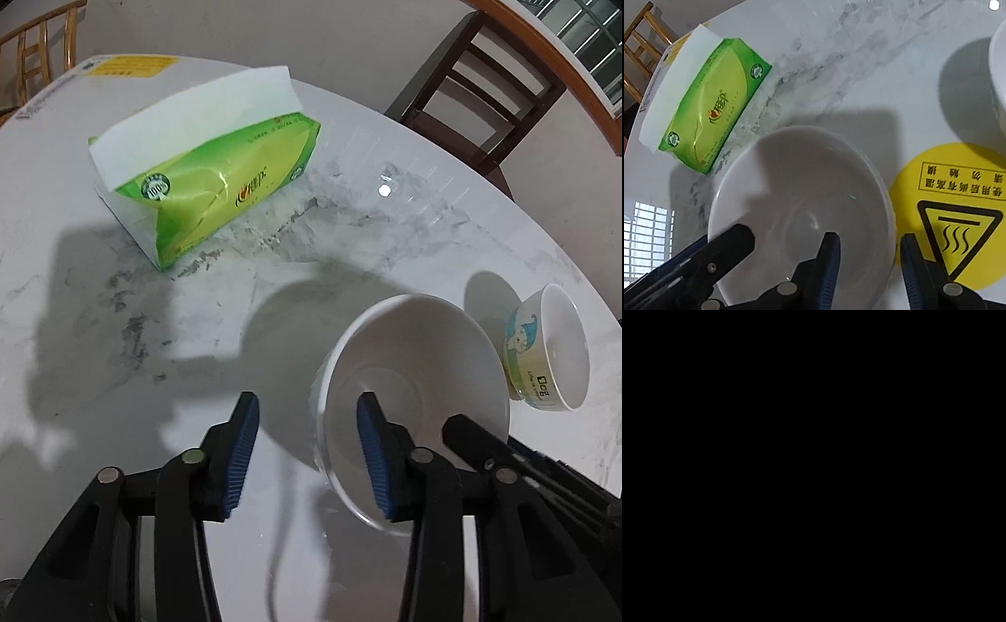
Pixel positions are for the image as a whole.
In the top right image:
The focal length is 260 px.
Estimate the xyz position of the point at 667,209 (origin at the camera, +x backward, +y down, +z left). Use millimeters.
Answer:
(-293, 65, 195)

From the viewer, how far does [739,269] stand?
0.149 m

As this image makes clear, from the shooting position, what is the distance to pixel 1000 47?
4.03 inches

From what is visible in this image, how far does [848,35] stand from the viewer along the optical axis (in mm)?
235

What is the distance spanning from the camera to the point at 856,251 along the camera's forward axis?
0.149m

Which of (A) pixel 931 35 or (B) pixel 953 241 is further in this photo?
(A) pixel 931 35

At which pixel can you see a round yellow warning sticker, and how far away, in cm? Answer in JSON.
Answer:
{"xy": [966, 216], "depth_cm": 13.6}

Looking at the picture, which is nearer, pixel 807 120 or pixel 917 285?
pixel 917 285

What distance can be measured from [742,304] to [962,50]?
0.722 ft

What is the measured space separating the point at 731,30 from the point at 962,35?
32.9 cm

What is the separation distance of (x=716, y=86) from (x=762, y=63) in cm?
5.6

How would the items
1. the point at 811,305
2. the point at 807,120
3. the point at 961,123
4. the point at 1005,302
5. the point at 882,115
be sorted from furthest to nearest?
the point at 807,120
the point at 882,115
the point at 961,123
the point at 1005,302
the point at 811,305

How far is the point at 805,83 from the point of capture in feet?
0.777

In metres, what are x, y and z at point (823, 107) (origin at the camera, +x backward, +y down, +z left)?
(-0.216, -0.040, -0.007)

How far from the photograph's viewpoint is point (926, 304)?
0.210ft

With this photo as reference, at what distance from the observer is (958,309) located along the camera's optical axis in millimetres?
56

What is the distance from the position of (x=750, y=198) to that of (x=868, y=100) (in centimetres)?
11.5

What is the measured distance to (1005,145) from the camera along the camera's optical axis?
13.6 centimetres
